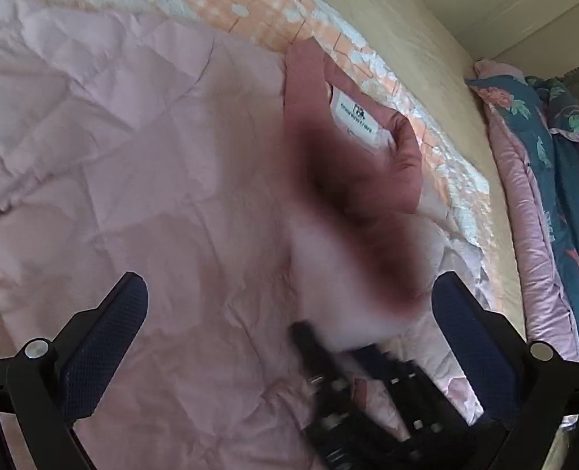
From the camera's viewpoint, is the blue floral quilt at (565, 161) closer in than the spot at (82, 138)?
no
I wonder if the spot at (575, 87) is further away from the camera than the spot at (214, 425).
yes
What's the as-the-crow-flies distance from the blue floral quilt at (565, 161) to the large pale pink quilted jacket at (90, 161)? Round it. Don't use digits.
fifty-five inches
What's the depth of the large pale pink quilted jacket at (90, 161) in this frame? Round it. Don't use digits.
seven inches
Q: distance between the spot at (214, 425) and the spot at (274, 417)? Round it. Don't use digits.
two inches
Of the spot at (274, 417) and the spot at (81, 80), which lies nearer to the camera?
the spot at (81, 80)
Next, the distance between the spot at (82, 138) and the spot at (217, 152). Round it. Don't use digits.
four inches
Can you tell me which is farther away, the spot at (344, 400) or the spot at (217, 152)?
the spot at (217, 152)
